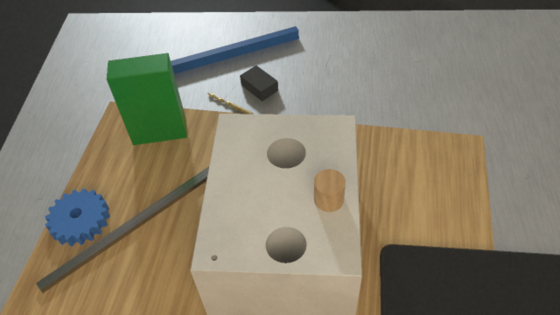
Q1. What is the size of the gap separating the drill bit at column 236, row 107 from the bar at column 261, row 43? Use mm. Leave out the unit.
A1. 45

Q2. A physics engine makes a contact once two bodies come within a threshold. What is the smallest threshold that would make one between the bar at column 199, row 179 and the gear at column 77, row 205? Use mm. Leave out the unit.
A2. 7

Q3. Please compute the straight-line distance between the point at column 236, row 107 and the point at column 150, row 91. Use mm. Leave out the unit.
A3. 97

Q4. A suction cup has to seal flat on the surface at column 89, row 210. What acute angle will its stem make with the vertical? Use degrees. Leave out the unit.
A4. 0

